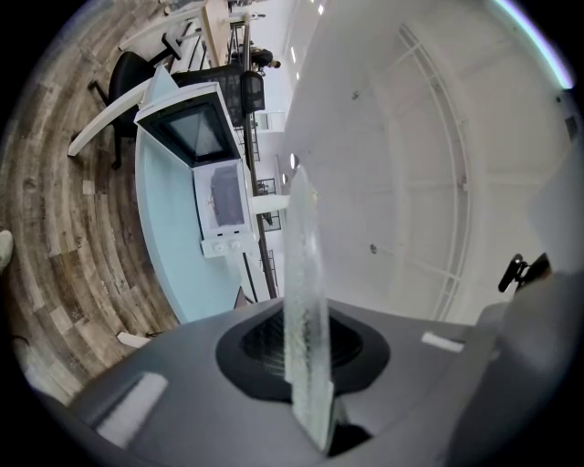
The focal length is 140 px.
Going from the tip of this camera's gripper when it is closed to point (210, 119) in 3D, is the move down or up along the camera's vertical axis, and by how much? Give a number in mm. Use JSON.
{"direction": "up", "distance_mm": 364}

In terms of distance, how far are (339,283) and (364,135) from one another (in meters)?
3.996

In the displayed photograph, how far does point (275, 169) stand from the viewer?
21.524 ft

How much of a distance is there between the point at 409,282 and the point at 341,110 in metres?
4.273

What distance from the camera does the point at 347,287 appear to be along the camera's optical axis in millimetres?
3534

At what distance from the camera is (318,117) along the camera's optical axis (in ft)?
10.864

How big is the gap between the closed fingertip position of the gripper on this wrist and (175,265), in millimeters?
454

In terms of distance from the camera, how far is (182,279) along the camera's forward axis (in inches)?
14.25

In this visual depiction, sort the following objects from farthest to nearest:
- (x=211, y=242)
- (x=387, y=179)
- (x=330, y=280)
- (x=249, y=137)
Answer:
(x=330, y=280) > (x=387, y=179) > (x=249, y=137) > (x=211, y=242)

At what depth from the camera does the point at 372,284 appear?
10.378 feet

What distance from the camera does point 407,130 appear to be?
5.469 feet

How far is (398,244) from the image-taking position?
7.839 ft

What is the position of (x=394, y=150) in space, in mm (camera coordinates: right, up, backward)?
(1905, 1571, -2050)

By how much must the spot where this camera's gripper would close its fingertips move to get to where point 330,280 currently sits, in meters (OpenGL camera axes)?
(1.065, -1.408, -3.802)

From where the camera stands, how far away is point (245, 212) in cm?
57.5

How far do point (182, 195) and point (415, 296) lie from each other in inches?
138.64

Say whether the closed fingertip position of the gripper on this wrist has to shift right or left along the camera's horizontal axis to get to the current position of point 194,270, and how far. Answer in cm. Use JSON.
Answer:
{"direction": "left", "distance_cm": 40.0}

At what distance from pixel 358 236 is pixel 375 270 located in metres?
0.999

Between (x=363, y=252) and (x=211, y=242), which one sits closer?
(x=211, y=242)

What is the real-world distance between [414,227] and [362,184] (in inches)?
62.03

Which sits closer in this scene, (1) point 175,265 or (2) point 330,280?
(1) point 175,265

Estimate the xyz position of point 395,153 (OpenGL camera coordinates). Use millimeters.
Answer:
(1921, 1499, -2062)

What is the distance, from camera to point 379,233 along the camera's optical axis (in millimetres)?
2858

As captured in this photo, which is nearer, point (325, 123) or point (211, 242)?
point (211, 242)

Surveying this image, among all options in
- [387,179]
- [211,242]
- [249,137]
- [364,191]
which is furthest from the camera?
[364,191]

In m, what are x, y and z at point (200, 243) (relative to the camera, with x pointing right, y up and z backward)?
(-0.422, -0.054, -0.540)

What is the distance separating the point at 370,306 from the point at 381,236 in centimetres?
165.0
